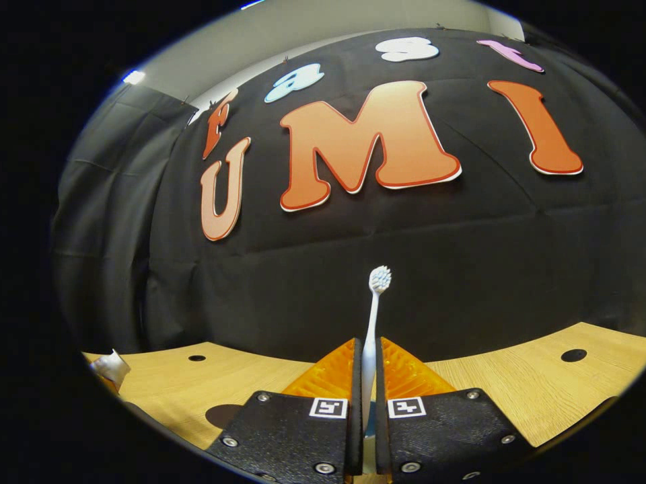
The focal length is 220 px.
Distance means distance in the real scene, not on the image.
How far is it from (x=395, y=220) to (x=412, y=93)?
0.320 meters

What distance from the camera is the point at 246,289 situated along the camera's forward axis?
1.676ft

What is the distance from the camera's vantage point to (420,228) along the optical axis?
1.076 feet

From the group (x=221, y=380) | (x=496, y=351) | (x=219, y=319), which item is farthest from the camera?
(x=219, y=319)

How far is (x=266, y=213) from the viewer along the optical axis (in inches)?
18.72

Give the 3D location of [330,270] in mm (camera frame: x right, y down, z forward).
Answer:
(14, 61, 404)

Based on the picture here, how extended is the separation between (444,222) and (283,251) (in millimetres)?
320

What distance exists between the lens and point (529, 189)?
22.9cm

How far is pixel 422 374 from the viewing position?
0.079 m

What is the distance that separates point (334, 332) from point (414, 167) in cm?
39.0

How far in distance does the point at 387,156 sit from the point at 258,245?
13.83 inches

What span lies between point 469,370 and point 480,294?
171 mm

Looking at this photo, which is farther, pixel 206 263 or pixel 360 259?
pixel 206 263

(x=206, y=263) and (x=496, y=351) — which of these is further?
(x=206, y=263)

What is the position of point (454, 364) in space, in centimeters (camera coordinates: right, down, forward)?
(24.3, 27.7, 29.7)

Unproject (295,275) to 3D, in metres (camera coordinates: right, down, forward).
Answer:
(-0.058, 0.077, 0.440)

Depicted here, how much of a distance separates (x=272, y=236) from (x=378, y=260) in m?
0.236

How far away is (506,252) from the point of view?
0.260 meters

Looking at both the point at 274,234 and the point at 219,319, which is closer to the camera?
the point at 274,234

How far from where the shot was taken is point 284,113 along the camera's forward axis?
0.475 m

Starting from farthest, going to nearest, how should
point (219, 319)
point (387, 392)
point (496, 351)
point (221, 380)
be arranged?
1. point (219, 319)
2. point (221, 380)
3. point (496, 351)
4. point (387, 392)

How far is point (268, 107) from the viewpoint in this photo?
51.3 centimetres

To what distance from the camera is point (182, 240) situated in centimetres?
68.3
